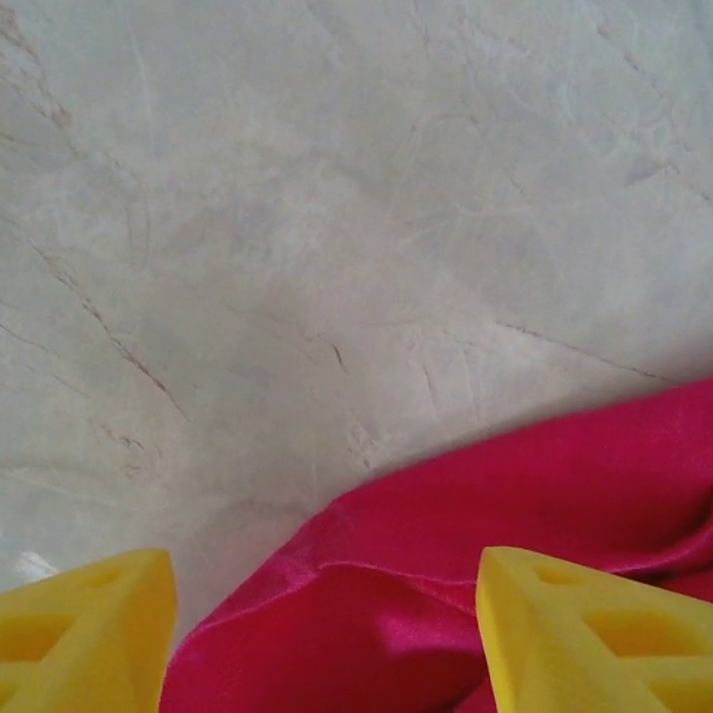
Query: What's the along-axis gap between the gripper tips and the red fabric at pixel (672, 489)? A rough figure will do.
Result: 2 in
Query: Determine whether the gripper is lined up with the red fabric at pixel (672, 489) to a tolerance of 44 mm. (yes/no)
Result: no
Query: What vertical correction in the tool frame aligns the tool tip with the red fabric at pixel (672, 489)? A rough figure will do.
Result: 1 in down
